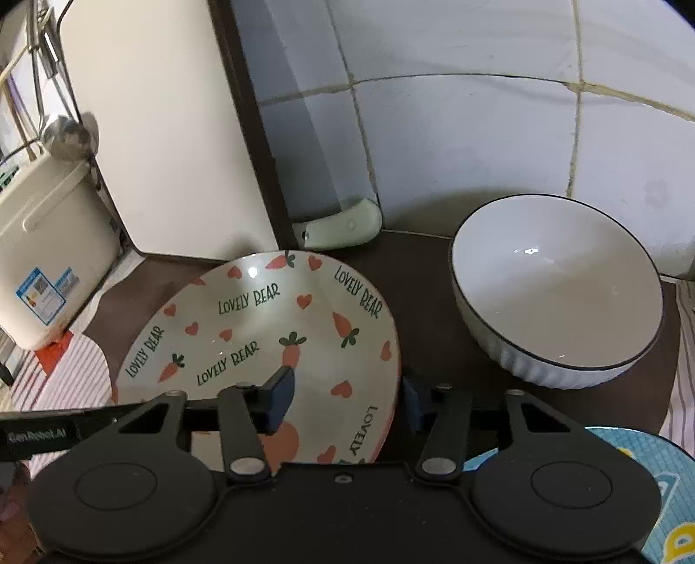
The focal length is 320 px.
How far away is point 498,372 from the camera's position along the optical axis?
0.563 ft

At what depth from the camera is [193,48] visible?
161mm

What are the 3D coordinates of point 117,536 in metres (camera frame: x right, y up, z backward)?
(-0.035, -0.037, -0.032)

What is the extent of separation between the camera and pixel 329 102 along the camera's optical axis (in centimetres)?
21.3

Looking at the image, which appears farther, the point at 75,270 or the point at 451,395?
the point at 75,270

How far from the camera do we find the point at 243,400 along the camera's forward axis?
0.290ft

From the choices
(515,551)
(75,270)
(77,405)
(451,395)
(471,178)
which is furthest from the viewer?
(75,270)

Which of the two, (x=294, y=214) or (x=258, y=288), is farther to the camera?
(x=294, y=214)

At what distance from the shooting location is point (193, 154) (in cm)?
23.1

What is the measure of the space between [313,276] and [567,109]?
204mm

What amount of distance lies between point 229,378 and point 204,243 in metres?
0.165

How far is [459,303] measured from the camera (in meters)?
0.150

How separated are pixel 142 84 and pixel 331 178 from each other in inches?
7.74

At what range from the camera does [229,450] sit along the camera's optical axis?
2.45 inches

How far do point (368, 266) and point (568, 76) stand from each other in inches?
8.02

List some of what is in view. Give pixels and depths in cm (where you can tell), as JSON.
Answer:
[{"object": "tiled wall", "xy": [478, 130], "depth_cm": 18.8}, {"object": "blue patterned plate", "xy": [675, 504]}, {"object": "white appliance box", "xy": [48, 247]}, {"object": "white ribbed bowl", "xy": [560, 295], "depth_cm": 17.2}]

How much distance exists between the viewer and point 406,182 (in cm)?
24.6

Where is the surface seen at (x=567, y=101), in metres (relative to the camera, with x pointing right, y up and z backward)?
(0.142, 0.126, -0.140)
